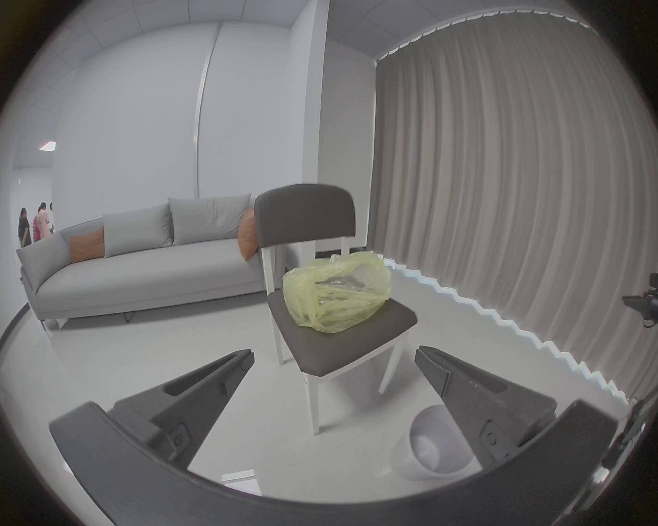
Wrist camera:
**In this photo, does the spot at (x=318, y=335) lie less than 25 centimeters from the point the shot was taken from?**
no

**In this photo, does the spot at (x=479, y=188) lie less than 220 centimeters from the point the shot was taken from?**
yes

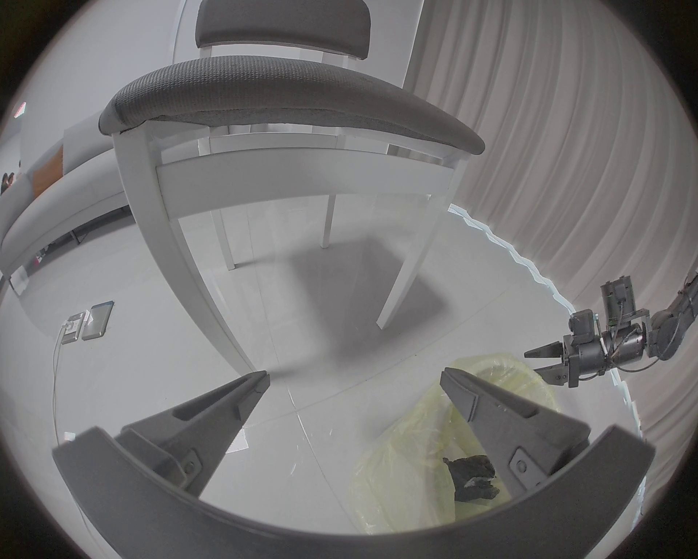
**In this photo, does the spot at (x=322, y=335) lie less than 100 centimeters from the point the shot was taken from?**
yes

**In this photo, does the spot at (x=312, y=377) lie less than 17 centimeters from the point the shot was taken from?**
no

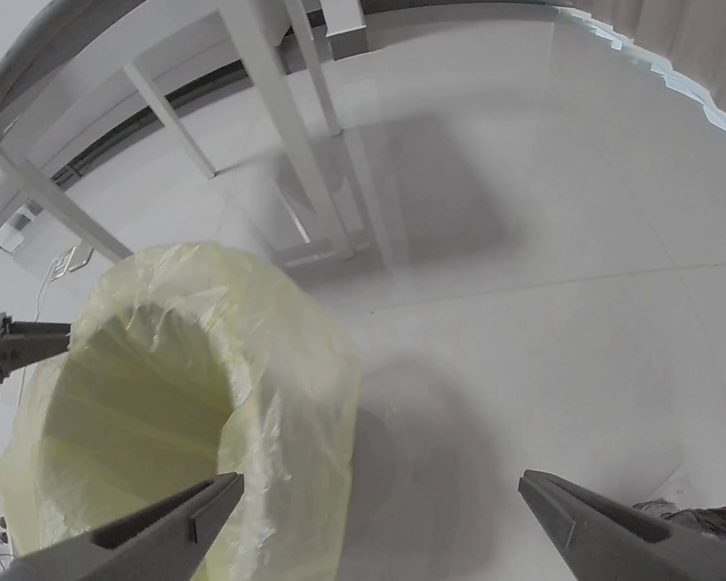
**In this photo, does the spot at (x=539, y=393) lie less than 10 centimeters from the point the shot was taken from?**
no

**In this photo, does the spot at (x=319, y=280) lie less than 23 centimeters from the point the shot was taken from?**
no

